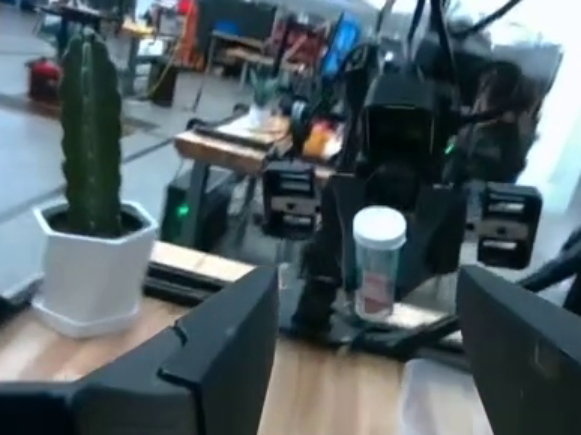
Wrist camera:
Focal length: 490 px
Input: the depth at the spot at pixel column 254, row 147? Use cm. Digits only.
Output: 188.3
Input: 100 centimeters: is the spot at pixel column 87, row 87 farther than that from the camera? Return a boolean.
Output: false
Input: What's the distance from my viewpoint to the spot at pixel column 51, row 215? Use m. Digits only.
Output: 0.619
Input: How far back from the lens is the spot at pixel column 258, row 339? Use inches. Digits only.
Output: 3.4
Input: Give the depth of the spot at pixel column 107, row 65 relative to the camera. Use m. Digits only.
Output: 0.572
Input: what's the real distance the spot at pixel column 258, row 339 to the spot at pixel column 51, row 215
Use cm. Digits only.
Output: 60.6
